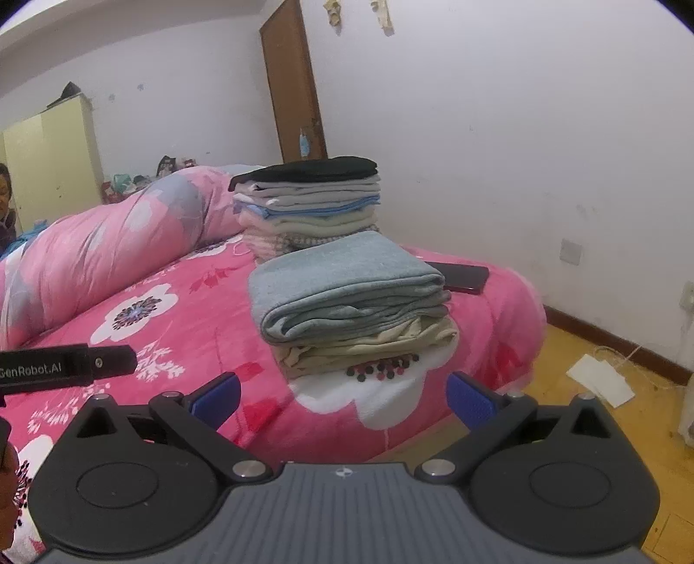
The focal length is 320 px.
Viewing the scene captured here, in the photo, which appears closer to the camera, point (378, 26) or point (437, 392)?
point (437, 392)

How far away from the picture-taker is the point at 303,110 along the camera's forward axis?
2091 mm

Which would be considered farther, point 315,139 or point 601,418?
point 315,139

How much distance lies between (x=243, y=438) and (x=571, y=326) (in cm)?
124.7

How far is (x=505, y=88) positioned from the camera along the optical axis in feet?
2.992

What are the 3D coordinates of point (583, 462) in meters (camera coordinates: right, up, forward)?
(0.051, -0.035, 0.049)

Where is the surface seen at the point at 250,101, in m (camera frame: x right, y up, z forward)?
(-0.850, 1.792, 2.446)

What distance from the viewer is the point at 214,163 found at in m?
2.492

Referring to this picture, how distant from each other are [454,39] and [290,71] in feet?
5.043

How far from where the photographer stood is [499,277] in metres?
0.512

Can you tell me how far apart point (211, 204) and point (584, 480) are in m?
1.126

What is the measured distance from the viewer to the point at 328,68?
5.639ft

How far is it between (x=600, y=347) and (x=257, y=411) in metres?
1.222

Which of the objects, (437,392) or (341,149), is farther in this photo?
(341,149)

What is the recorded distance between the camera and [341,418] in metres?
0.358

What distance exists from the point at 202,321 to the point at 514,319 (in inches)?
21.56

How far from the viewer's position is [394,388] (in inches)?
15.17

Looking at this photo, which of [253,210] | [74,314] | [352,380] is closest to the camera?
[352,380]

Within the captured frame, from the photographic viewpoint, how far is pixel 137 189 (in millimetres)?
1968

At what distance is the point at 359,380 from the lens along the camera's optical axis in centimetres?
38.0

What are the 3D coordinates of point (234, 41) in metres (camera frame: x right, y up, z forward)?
(-1.003, 2.341, 2.115)

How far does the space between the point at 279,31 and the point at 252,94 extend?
2.217 ft

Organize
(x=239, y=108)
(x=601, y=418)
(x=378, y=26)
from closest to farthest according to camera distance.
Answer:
(x=601, y=418) → (x=378, y=26) → (x=239, y=108)
